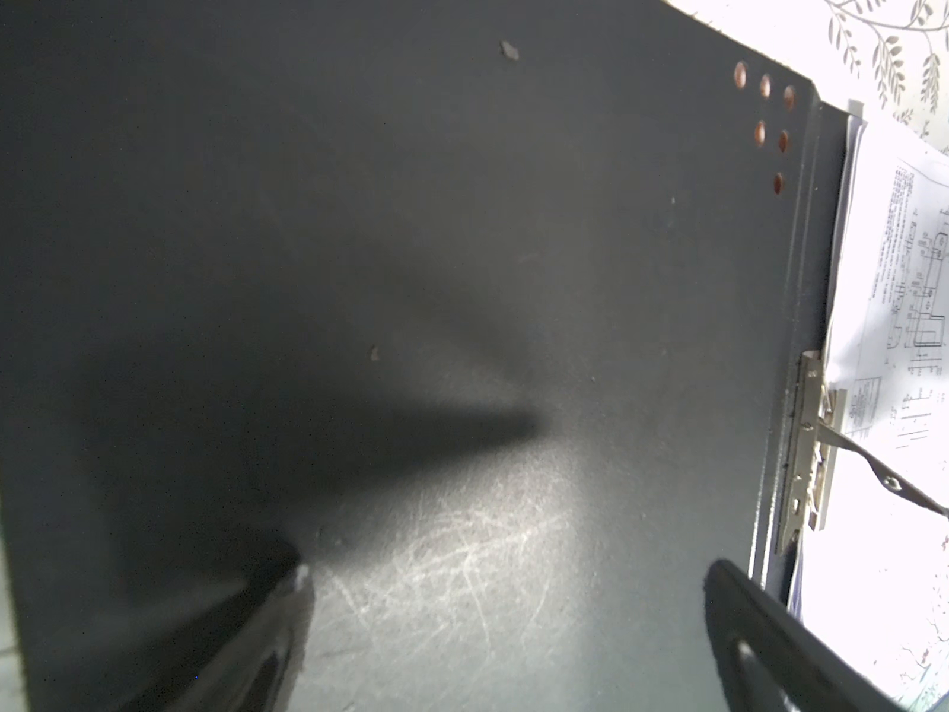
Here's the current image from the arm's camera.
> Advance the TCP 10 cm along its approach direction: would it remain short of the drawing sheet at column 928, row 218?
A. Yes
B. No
A
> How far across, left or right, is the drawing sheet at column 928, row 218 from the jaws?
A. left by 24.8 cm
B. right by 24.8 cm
B
